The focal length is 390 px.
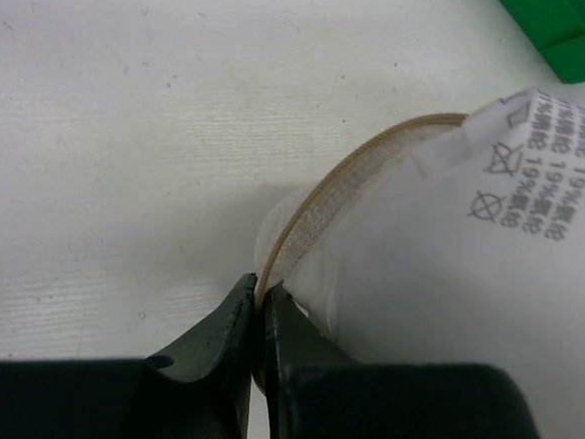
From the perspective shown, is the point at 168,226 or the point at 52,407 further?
the point at 168,226

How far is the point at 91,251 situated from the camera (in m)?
0.231

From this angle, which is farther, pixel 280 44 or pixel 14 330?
pixel 280 44

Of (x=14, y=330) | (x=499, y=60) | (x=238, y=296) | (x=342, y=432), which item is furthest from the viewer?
(x=499, y=60)

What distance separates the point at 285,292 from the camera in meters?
0.127

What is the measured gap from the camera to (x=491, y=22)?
1.020 feet

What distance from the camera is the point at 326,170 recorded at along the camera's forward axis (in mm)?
274

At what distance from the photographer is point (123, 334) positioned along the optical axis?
0.239 m

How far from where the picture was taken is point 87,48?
0.737 feet

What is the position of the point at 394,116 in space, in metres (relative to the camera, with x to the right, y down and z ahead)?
(0.075, -0.076, 0.288)

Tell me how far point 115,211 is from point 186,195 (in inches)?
1.70

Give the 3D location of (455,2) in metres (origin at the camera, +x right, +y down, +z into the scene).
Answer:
(0.126, -0.168, 0.300)

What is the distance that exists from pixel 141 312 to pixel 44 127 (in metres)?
0.122

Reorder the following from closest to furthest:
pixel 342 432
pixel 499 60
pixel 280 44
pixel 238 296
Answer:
pixel 342 432 → pixel 238 296 → pixel 280 44 → pixel 499 60

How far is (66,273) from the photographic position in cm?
22.8

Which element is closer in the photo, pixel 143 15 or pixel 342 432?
pixel 342 432

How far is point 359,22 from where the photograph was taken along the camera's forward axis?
10.86 inches

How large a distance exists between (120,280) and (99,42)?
142 millimetres

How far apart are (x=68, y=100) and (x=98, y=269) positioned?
0.329 feet

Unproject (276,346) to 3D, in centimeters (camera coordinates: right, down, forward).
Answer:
(-0.3, 2.7, 8.2)

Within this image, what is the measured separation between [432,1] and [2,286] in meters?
0.347

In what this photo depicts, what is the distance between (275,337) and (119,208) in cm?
18.2

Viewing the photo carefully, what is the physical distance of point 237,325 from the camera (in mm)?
96
